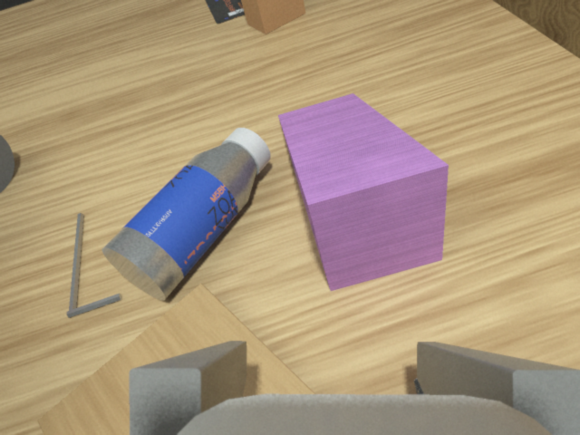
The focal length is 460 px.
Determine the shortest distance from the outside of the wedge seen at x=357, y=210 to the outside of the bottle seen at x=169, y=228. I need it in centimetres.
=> about 1.2 centimetres
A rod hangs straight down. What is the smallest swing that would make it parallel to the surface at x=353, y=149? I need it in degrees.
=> about 68 degrees
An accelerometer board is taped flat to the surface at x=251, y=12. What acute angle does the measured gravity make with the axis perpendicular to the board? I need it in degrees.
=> about 90 degrees
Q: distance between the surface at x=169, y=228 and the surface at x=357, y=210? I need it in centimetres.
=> about 10.2 centimetres
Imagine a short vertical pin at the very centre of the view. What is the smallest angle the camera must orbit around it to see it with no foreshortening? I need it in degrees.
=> about 47 degrees
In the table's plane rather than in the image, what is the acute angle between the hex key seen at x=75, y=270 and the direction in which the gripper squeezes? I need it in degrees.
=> about 74 degrees
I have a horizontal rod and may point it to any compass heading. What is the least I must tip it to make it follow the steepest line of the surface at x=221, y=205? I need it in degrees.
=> about 73 degrees
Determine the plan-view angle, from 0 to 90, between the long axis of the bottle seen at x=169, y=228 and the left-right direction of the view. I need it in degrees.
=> about 57 degrees
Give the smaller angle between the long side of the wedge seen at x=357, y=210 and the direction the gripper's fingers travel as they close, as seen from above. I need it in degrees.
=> about 78 degrees
